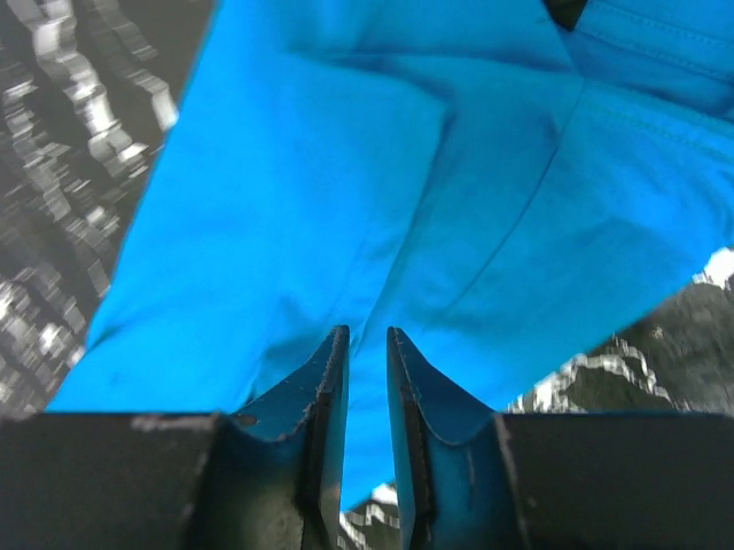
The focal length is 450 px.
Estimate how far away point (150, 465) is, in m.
0.032
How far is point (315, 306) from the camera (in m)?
0.237
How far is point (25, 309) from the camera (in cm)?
34.6
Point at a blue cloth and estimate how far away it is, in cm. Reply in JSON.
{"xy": [467, 174], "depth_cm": 19.1}
